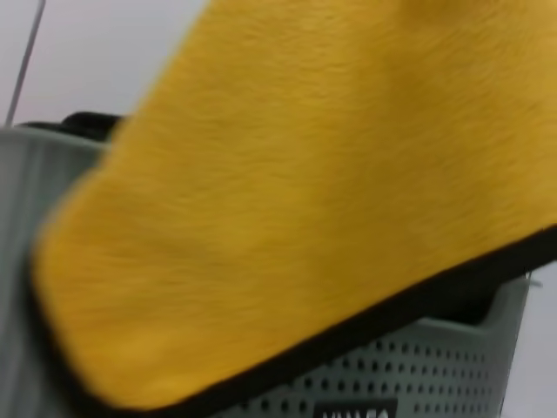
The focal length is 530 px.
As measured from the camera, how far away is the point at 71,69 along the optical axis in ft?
1.371

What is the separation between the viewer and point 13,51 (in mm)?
395

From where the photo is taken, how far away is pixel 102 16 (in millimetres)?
427

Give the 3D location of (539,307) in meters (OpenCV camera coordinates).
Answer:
(0.346, 0.124, 0.695)

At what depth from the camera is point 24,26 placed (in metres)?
0.397

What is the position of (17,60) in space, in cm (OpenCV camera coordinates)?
(-18.9, -11.2, 39.6)

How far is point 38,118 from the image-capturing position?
40.6cm

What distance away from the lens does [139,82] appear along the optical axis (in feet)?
1.473

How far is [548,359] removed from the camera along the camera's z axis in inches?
27.28

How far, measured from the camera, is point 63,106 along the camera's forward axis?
41.6 centimetres

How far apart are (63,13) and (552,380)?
70.2 cm

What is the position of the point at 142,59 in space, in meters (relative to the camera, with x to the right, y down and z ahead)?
(-0.109, -0.128, 0.448)

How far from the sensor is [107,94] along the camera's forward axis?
435 millimetres
